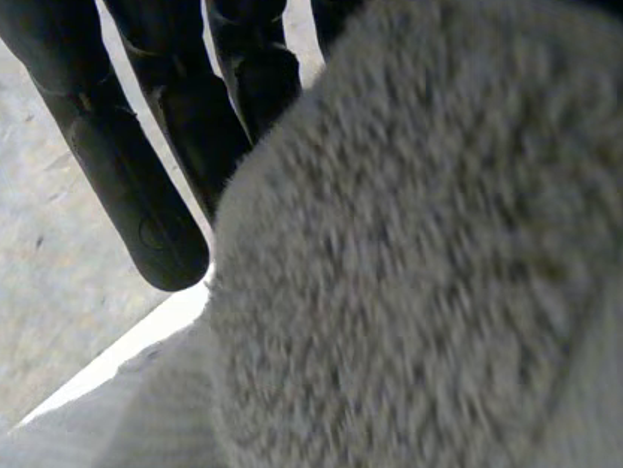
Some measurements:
How far does the camera sit from pixel (54, 172)? (Unit: centimetres) A rough figure will do.
48 cm

Give the depth of pixel (17, 292) relative to the camera. (Unit: centimetres) A rough figure will do.
45 cm

Calculate the distance from pixel (69, 277) to pixel (85, 323). (Unit: centimetres) A rough figure will do.
4 cm

How far back is pixel (304, 32) relative to pixel (85, 323), as seen by the camera? (Unit: centimetres) A rough figure will do.
15 cm

How far does the camera sit from pixel (69, 277)? (Unit: centimetres) A rough figure will do.
48 cm

Camera-to-pixel (12, 253) range? (Unit: centimetres) A rough figure will do.
46 cm

